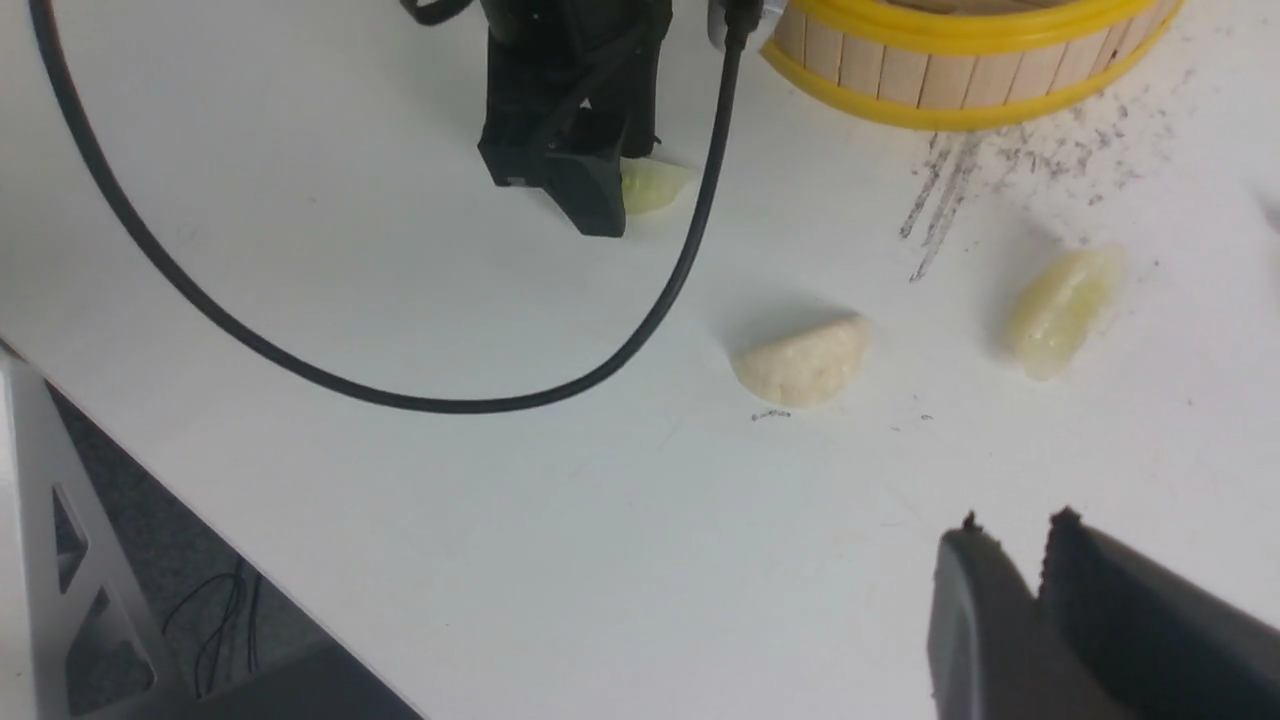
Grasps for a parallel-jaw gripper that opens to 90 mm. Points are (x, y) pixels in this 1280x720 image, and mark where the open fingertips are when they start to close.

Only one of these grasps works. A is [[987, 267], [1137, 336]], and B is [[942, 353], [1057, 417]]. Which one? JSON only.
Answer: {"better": "A", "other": "misses"}

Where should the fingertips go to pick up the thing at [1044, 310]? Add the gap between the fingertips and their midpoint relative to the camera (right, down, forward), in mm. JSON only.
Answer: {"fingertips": [[995, 284], [1105, 352]], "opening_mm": 50, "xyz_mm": [160, -24, 373]}

